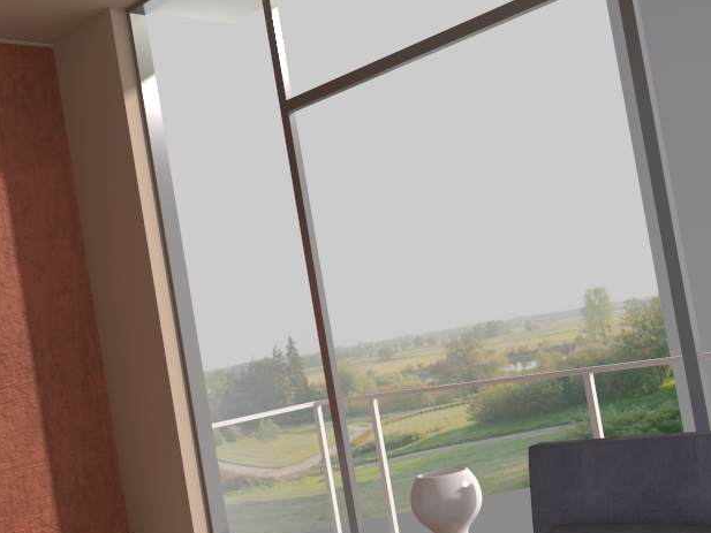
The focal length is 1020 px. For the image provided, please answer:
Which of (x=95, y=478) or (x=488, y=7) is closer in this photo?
(x=95, y=478)

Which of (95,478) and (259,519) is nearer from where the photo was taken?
(95,478)

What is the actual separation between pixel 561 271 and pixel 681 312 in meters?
19.6

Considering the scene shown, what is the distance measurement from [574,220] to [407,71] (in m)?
4.94

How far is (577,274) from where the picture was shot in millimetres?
22353

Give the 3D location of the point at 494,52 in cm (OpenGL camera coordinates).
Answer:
(311, 477, -2267)

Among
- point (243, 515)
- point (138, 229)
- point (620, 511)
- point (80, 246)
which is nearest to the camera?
point (620, 511)

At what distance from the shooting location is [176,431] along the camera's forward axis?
494 cm

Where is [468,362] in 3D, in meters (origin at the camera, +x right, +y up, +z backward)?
(2.45, -2.08, -22.03)

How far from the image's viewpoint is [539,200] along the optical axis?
22443 mm

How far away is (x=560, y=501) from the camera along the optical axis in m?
2.92

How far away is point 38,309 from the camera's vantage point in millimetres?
5200

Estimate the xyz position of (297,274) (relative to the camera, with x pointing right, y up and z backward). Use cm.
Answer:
(-122, -18, -2200)

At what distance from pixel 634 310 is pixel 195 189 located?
32.6ft

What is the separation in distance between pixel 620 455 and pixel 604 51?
70.0 ft

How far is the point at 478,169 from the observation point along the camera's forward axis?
73.6 feet

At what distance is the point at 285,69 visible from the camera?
175 inches

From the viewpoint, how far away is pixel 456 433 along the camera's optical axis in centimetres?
2189

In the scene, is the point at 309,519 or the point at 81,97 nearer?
the point at 81,97

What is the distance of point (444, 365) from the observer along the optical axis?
2200 centimetres

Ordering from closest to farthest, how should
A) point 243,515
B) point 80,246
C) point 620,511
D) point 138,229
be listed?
point 620,511, point 138,229, point 80,246, point 243,515

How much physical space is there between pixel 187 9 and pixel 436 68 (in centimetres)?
1775

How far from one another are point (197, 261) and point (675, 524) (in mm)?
19795
